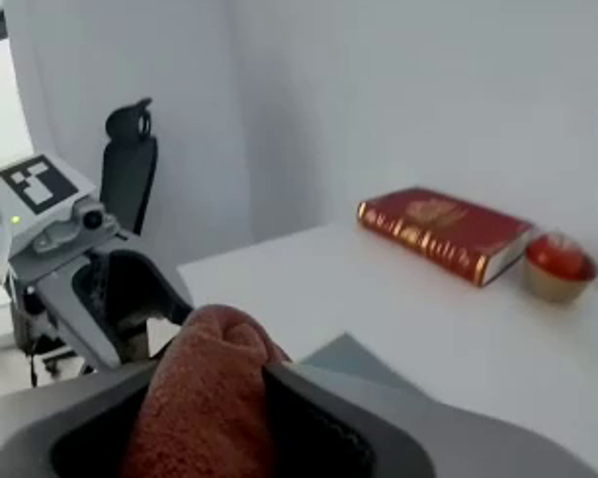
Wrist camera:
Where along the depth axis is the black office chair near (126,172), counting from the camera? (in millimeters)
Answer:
962 mm.
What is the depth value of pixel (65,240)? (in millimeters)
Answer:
Pixel (65,240) sits about 181 mm away.
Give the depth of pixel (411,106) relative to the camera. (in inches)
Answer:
I'd say 24.6 in.
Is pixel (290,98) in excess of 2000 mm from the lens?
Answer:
no
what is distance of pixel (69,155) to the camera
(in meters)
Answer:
Estimated at 1.036 m.
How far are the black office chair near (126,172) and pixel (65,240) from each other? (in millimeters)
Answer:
roughly 944 mm
